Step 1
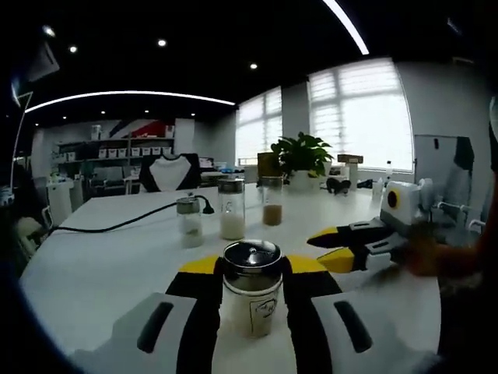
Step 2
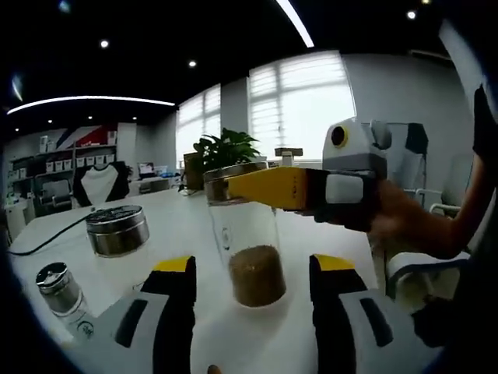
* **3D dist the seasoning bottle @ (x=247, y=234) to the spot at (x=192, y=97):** 421.5 cm
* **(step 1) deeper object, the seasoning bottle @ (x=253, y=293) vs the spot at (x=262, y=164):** the spot at (x=262, y=164)
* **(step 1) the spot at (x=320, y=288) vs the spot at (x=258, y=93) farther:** the spot at (x=258, y=93)
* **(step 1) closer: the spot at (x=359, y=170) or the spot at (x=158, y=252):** the spot at (x=158, y=252)
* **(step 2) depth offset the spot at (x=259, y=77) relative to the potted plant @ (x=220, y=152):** 155.8 cm
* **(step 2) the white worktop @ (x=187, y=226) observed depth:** 39.5 cm
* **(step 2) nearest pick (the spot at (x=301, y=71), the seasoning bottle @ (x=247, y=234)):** the seasoning bottle @ (x=247, y=234)
